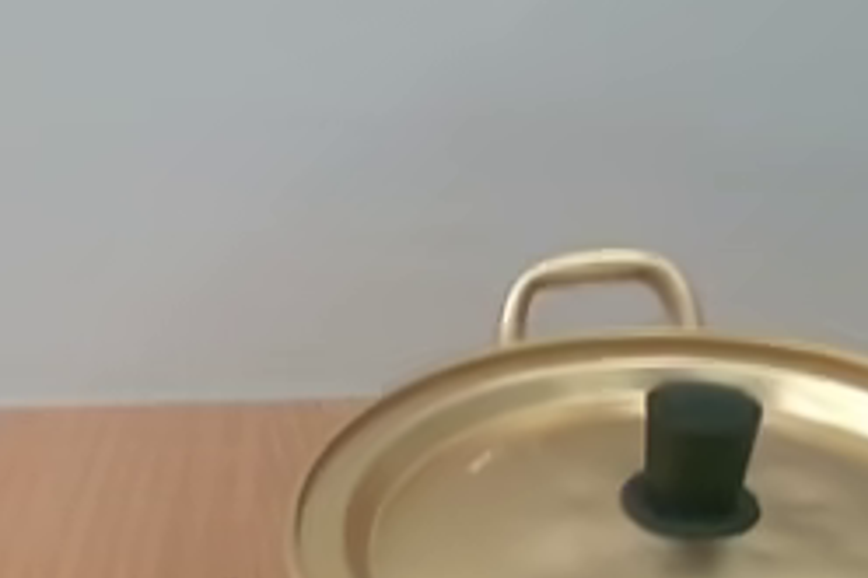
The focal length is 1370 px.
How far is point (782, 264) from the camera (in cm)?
47.4
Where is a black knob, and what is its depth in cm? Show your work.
Pixel: (691, 492)
Endpoints: (689, 538), (695, 384)
Apparent size = √((695 - 689)² + (538 - 384)²) = 154 px
Physical size ≈ 3.1 cm
Depth = focal length × physical size / apparent size = 1370 × 3.1 / 154 = 27.6 cm
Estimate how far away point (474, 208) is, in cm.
46.8
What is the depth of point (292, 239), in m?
0.477
